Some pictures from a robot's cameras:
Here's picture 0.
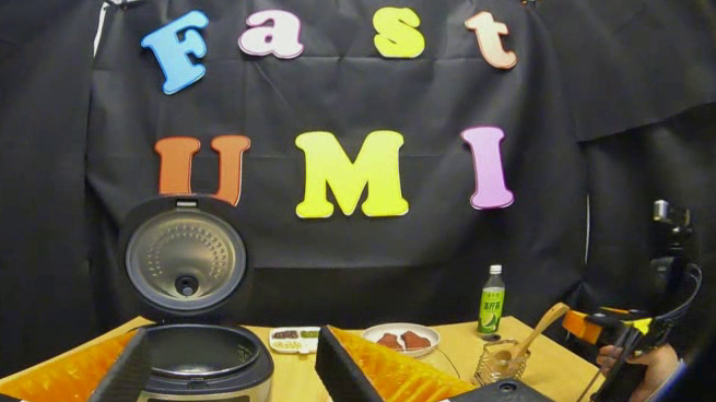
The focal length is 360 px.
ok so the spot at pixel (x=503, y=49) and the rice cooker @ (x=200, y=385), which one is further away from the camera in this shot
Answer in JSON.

{"estimate": "spot at pixel (x=503, y=49)"}

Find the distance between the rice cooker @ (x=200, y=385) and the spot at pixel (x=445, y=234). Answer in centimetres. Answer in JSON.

{"estimate_cm": 89.9}

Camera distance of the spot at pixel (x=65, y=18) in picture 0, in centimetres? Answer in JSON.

{"estimate_cm": 73.2}

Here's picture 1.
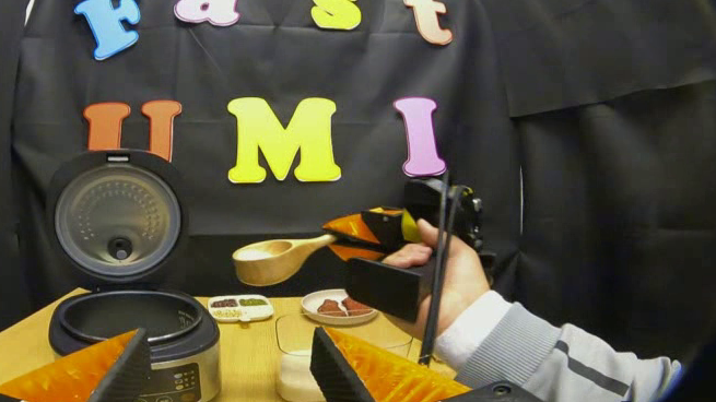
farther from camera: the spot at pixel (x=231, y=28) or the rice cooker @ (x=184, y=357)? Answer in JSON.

{"estimate": "spot at pixel (x=231, y=28)"}

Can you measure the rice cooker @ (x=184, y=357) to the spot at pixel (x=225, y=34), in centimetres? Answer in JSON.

{"estimate_cm": 109.2}

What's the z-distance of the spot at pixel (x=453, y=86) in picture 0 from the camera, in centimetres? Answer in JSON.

{"estimate_cm": 114.8}

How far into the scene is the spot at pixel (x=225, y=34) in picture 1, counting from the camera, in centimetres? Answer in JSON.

{"estimate_cm": 97.6}

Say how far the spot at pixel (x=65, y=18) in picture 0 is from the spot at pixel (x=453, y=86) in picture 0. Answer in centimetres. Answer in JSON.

{"estimate_cm": 142.7}

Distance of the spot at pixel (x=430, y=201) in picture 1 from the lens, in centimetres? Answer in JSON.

{"estimate_cm": 32.9}

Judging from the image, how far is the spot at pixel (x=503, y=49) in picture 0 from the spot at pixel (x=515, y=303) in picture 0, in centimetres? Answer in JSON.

{"estimate_cm": 104.2}

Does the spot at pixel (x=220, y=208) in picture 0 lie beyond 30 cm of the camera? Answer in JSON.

{"estimate": true}

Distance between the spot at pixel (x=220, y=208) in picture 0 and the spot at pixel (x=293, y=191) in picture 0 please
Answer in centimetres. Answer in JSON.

{"estimate_cm": 57.0}

